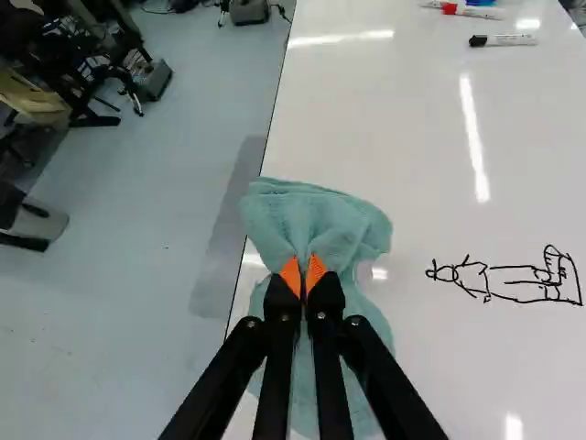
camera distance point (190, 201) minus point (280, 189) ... 1.2 metres.
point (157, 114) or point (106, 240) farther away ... Point (157, 114).
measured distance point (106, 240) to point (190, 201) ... 0.6 metres.
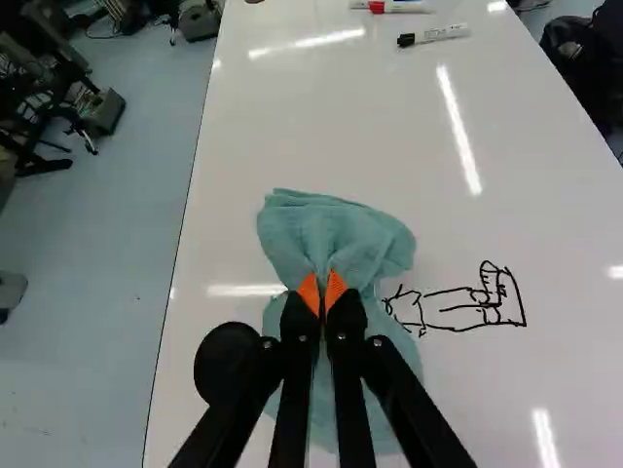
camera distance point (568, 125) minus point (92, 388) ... -0.8 metres.
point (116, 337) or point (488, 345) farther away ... Point (116, 337).
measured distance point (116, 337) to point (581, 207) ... 1.7 metres.
